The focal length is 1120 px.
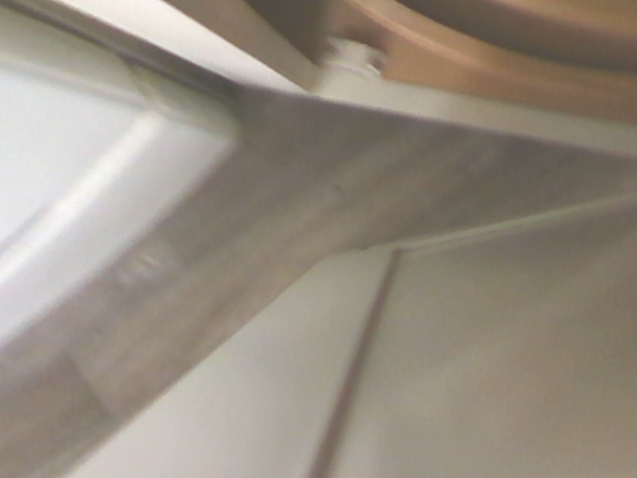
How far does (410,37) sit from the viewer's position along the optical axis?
2.444 ft

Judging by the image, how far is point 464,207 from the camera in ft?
2.876

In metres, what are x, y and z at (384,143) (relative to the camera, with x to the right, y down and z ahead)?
(0.052, -0.075, 0.878)

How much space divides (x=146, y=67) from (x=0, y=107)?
0.201 meters

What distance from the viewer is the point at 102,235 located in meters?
0.715

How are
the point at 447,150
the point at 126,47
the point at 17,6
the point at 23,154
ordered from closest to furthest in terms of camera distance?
the point at 17,6, the point at 23,154, the point at 126,47, the point at 447,150

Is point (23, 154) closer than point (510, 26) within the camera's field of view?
Yes

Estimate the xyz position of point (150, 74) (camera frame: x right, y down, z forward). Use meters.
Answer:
(-0.092, -0.090, 0.627)

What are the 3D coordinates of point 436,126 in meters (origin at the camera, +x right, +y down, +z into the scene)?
(0.092, -0.088, 0.874)

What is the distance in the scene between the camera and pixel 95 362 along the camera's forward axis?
0.917m

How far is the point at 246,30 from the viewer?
504 millimetres

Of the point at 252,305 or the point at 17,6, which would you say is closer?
the point at 17,6

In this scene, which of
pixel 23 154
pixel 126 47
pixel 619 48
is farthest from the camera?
pixel 619 48

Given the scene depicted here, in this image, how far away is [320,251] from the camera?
35.10 inches

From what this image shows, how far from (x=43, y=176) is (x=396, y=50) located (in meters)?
0.307

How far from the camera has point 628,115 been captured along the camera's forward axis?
0.767 meters

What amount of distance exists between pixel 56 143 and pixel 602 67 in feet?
1.207

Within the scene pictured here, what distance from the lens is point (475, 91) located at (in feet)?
2.571

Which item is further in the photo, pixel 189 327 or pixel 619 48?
pixel 189 327

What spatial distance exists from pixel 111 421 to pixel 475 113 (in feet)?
1.278

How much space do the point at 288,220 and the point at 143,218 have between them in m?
0.148

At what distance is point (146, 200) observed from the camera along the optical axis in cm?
72.6

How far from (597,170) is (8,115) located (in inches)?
21.01
